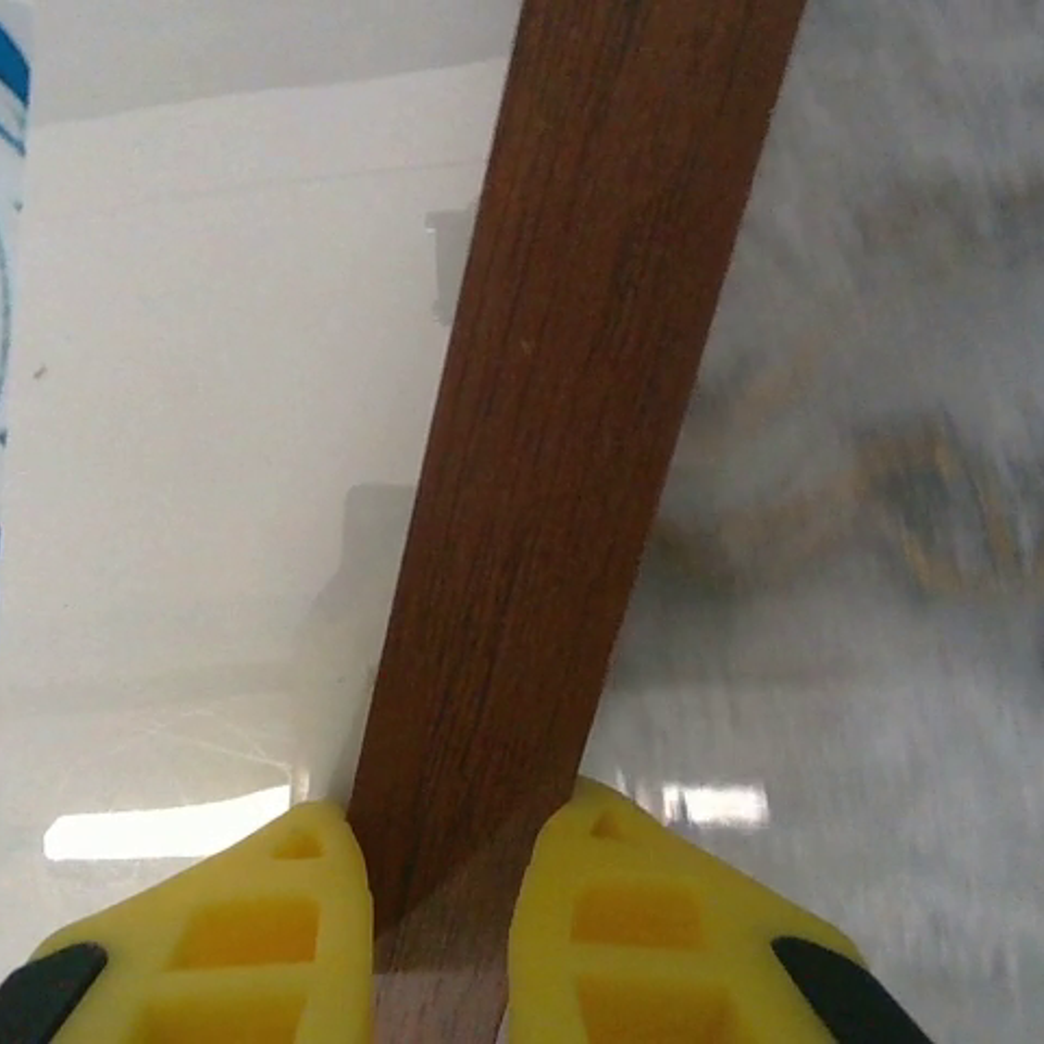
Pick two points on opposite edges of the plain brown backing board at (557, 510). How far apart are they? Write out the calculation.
Actual size: about 2.1 cm
Edges: (422, 473), (646, 535)
Size in the image = sqrt((646 - 422)^2 + (535 - 473)^2) = 232 px
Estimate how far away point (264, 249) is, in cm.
10.4
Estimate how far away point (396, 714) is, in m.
0.08
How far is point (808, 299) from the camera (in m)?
0.10
